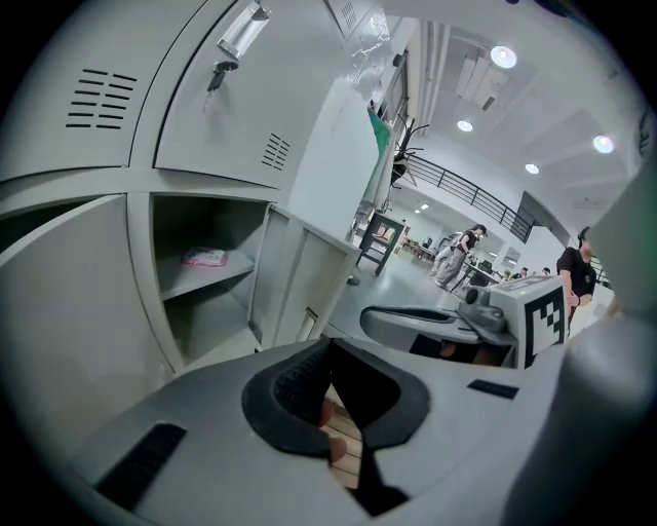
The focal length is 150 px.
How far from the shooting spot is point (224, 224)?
492 millimetres

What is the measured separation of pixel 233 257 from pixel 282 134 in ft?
1.22

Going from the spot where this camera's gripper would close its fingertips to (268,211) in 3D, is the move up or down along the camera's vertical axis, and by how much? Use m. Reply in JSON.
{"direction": "up", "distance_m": 0.173}

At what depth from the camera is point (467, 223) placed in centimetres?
369.7

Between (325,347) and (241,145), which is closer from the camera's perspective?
(325,347)

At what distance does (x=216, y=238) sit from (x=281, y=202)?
0.33 metres

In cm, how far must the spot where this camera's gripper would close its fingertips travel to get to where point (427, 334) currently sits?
7.1

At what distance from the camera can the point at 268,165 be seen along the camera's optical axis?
26.4 centimetres

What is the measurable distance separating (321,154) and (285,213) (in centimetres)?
21.5

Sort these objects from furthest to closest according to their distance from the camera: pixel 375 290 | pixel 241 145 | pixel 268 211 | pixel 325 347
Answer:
pixel 375 290 > pixel 268 211 > pixel 241 145 > pixel 325 347

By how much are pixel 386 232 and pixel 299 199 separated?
1967 mm

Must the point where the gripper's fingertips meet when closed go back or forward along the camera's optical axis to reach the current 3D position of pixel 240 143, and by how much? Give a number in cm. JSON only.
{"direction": "forward", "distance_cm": 7.7}

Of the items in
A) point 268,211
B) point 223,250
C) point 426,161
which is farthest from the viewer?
point 426,161

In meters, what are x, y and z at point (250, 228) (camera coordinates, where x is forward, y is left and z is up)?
(0.434, 0.237, 0.102)

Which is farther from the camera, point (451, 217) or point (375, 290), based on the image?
point (451, 217)

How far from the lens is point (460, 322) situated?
0.390 ft

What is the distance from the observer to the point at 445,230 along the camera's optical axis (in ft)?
13.53

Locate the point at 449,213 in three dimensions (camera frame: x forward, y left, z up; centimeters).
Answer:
(389.1, -362.3, 148.6)

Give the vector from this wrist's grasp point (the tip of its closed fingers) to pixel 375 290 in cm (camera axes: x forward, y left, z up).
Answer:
(154.8, -49.9, -25.8)

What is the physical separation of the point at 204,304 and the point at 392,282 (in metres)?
2.10

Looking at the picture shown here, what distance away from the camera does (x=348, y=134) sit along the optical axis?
38.6 centimetres

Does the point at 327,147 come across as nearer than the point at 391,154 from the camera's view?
Yes

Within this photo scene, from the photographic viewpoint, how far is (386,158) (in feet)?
3.10

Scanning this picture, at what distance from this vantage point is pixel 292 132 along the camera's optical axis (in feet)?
0.86

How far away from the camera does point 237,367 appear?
0.06 m

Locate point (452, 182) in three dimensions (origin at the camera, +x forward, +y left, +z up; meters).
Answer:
(3.451, -3.510, 2.286)

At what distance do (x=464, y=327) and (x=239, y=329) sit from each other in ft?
1.90
